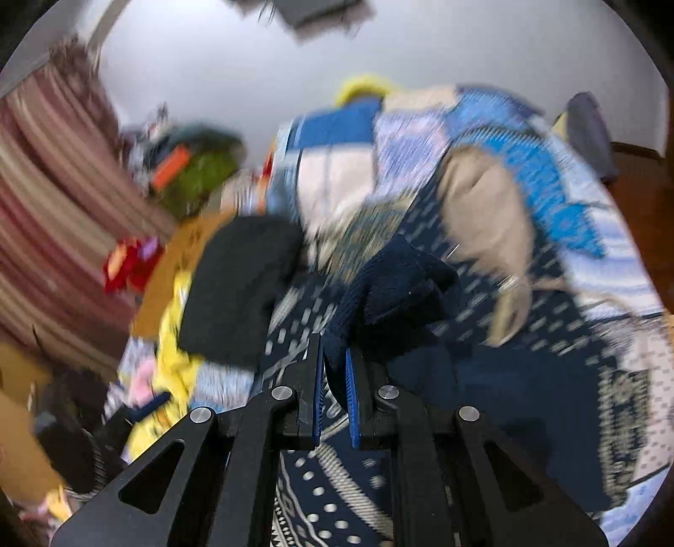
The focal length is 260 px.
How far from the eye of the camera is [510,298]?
0.675 feet

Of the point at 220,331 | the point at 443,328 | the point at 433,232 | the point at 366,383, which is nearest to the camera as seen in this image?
the point at 366,383

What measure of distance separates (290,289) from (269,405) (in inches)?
10.33

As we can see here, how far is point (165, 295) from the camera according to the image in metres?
0.71

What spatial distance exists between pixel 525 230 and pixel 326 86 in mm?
1294

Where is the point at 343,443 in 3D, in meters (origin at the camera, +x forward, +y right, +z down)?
(0.201, 0.013, 0.148)

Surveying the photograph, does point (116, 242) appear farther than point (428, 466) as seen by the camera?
Yes

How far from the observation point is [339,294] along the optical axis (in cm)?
32.2

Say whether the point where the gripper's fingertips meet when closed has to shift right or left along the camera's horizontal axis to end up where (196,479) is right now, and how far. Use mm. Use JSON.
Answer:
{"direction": "left", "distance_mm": 34}

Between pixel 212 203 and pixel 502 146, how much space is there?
3.734 feet

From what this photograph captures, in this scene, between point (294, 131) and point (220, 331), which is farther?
point (294, 131)

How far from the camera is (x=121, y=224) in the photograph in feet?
4.29

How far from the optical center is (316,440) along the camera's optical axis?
64 mm

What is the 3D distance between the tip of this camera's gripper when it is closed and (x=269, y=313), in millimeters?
220

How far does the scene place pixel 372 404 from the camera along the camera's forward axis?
75 millimetres

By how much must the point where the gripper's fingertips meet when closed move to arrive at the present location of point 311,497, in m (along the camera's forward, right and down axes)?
(0.038, -0.016, 0.153)

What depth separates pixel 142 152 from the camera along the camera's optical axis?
4.183 ft

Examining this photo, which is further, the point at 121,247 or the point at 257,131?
the point at 257,131

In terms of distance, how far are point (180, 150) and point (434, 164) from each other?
1.38 metres

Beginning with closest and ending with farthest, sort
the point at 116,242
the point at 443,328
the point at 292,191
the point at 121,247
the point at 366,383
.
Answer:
the point at 366,383, the point at 443,328, the point at 292,191, the point at 121,247, the point at 116,242

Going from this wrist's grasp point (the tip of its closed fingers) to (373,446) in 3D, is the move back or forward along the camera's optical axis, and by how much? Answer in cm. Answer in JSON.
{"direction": "back", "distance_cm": 6.4}

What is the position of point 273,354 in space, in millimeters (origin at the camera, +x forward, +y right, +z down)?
(292, -65, 88)

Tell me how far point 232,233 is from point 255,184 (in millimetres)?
599

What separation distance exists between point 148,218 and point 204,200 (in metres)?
0.65

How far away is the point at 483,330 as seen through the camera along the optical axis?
0.21m

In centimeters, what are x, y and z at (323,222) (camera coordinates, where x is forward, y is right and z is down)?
(53.1, -1.0, -11.9)

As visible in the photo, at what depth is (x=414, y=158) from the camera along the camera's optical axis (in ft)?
1.53
